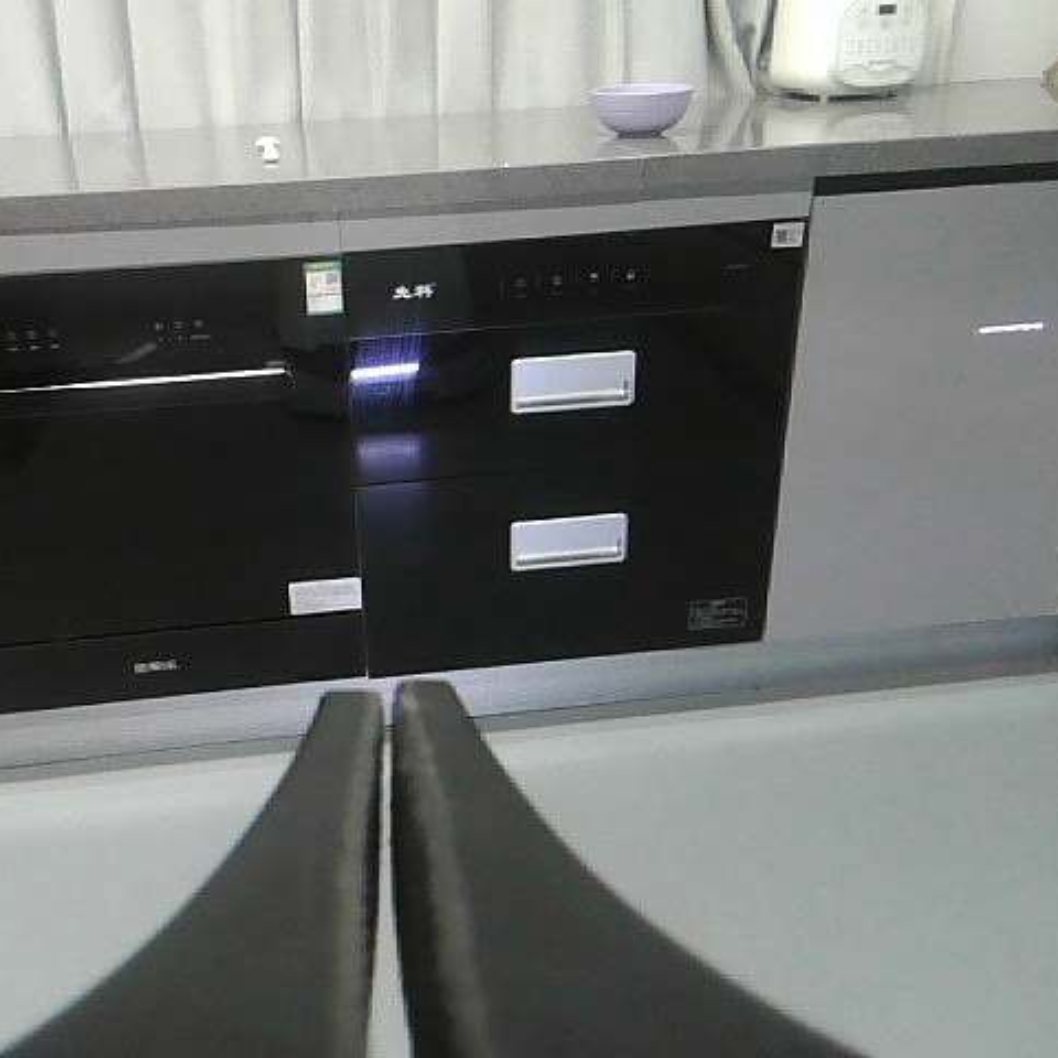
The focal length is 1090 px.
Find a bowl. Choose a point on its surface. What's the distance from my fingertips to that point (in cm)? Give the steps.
Where the fingertips would meet: at (381, 756), depth ≈ 12.0 cm
Bowl: at (631, 109), depth ≈ 141.4 cm
Forward = object depth - fingertip depth = 141.4 - 12.0 = 129.4 cm
Right of the fingertips ≈ 32.3 cm
Down from the fingertips ≈ -51.1 cm
Distance = √(forward² + right² + down²) = √(129.4² + 32.3² + (-51.1)²) = 142.8 cm
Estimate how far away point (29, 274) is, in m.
1.285
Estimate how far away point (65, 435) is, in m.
1.366
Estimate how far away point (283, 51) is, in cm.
180.5
